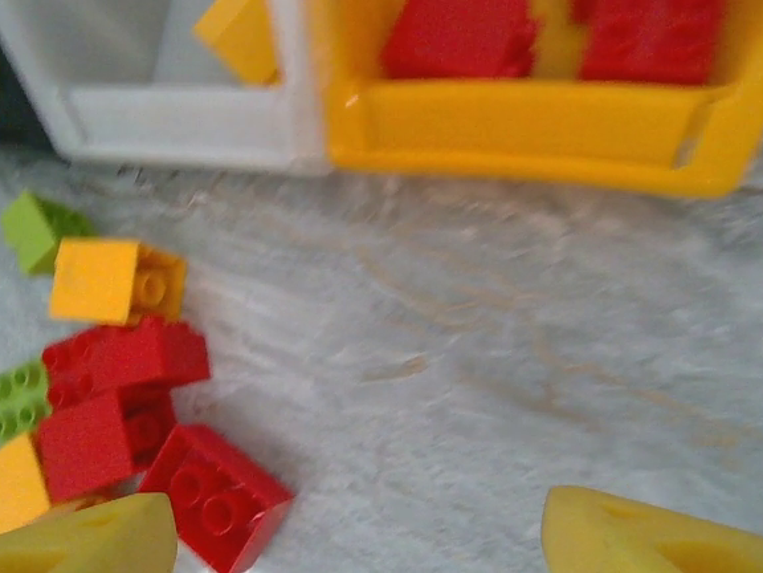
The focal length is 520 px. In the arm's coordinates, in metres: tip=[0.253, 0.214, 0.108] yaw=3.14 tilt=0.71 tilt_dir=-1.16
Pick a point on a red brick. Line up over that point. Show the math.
Red brick: at (212, 498)
Spot straight below the gripper: (444, 469)
Gap right in the image ≈ -0.077 m
Gap up in the image ≈ -0.008 m
Image right, in the arm's axes = (cos(yaw), sin(yaw)) = (cos(3.14), sin(3.14)) = (-1.000, 0.002)
Image up, in the arm's axes = (-sin(yaw), cos(yaw)) = (-0.002, -1.000)
Move = gap right · image right + gap up · image up = -0.077 · (-1.000, 0.002) + (-0.008) · (-0.002, -1.000) = (0.077, 0.008) m
Target = tip + move = (0.253, 0.214) + (0.077, 0.008) = (0.330, 0.222) m
Distance to move = √(0.077² + 0.008²) = 0.077 m
Lined up to begin with (within 0.02 m)? 0.077 ≥ 0.02, so no
